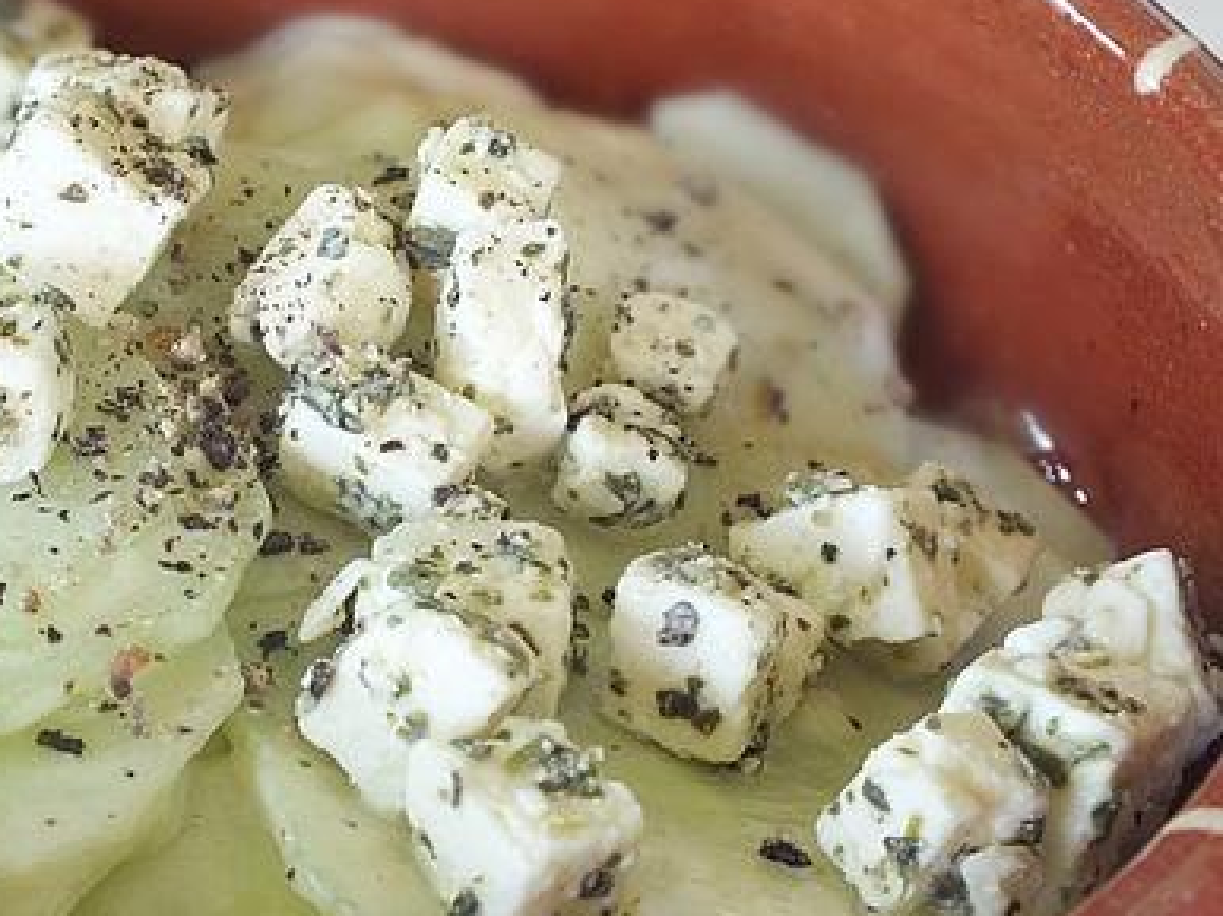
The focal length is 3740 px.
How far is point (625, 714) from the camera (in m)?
0.220
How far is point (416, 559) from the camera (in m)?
0.216
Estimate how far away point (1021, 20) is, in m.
0.250
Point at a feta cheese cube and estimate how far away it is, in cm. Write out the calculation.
Location: (891, 559)
Edge pixels: (730, 534), (1021, 578)
Apparent size = √((1021 − 730)² + (578 − 534)²) = 294 px
Real size ≈ 1.8 cm
Distance from the camera = focal length × real size / apparent size = 3740 × 1.8 / 294 = 22.9 cm
